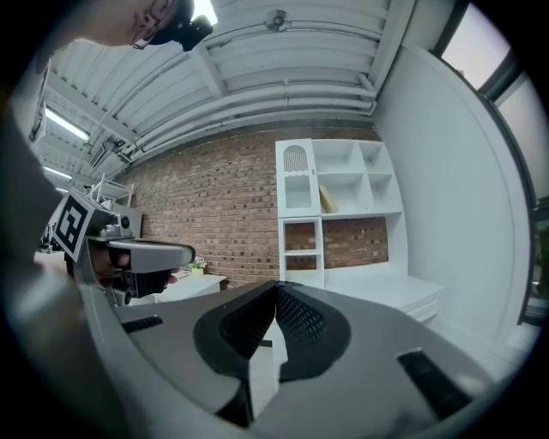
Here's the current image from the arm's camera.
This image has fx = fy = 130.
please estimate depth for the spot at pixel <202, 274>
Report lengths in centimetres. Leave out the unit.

113.4

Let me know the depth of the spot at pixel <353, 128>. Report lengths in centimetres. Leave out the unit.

127.9

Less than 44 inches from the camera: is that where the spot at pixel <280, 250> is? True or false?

true

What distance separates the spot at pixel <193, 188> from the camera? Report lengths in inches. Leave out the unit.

56.0

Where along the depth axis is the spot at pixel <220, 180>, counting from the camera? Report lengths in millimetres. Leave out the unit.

1381

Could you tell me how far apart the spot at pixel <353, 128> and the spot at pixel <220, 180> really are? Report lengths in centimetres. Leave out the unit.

174.7

